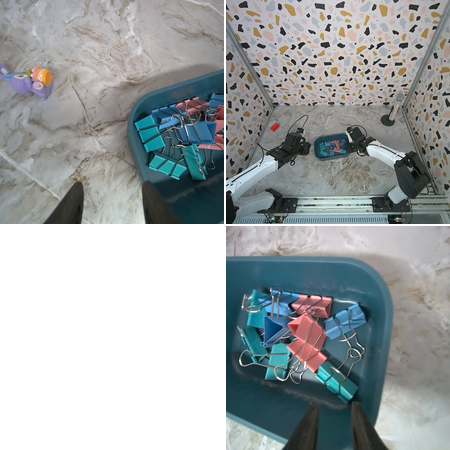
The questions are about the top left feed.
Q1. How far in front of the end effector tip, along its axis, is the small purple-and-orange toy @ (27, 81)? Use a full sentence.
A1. The forward offset of the small purple-and-orange toy @ (27, 81) from the gripper's fingertips along the tool axis is 0.124 meters.

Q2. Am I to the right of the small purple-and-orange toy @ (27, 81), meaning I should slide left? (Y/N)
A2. Y.

